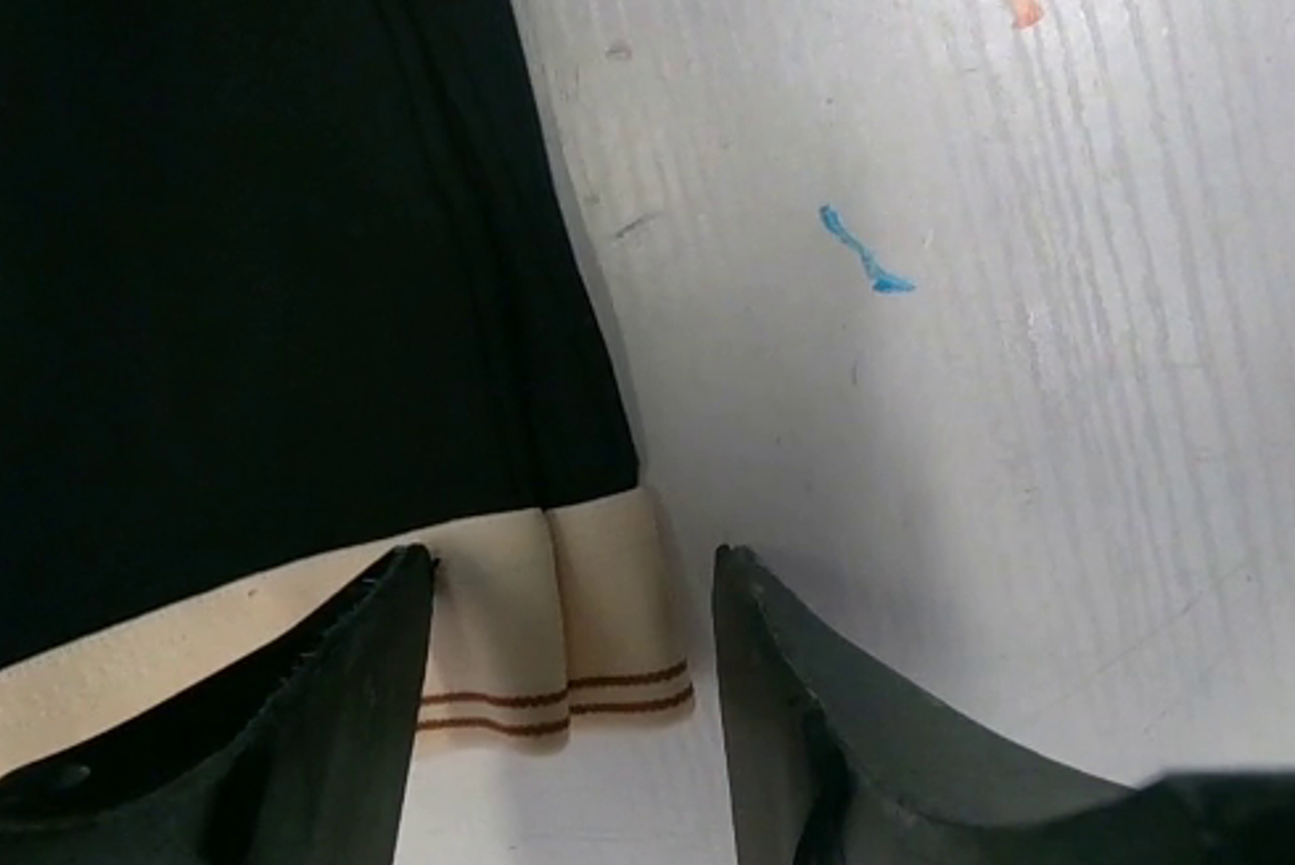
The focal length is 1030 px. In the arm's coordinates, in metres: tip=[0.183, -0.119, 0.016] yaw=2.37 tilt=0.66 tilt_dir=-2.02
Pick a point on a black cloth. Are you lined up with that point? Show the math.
Black cloth: pixel (178, 289)
Where the gripper would land if it went straight down: (589, 541)
Offset right in the picture ≈ -0.065 m
Offset up in the picture ≈ 0.036 m
Picture right, in the arm's axes = (cos(yaw), sin(yaw)) = (cos(2.37), sin(2.37)) = (-0.717, 0.697)
Picture up, in the arm's axes = (-sin(yaw), cos(yaw)) = (-0.697, -0.717)
Move = offset right × picture right + offset up × picture up = -0.065 × (-0.717, 0.697) + 0.036 × (-0.697, -0.717) = (0.022, -0.071) m
Target = tip + move = (0.183, -0.119) + (0.022, -0.071) = (0.205, -0.190) m
Length of the move = √(0.022² + (-0.071)²) = 0.074 m
Lined up (within 0.02 m)? 0.074 ≥ 0.02, so no
